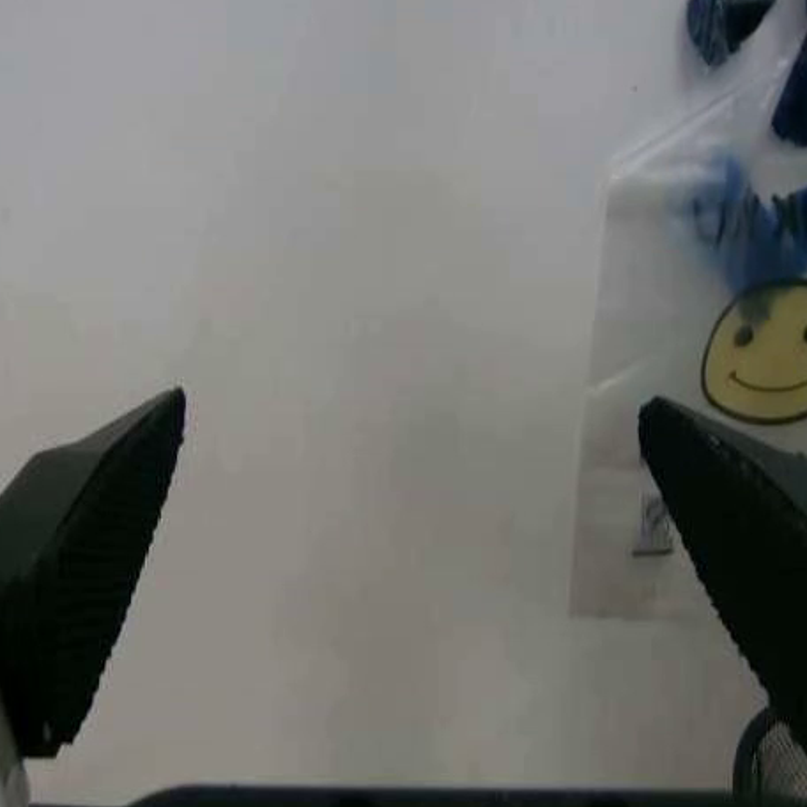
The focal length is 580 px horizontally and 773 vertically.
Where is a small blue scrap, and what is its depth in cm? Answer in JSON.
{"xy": [728, 25], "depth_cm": 38.9}
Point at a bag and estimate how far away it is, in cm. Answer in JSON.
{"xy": [763, 294], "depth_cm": 43.0}
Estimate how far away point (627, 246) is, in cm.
42.6
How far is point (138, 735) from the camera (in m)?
0.54
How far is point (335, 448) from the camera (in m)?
0.47
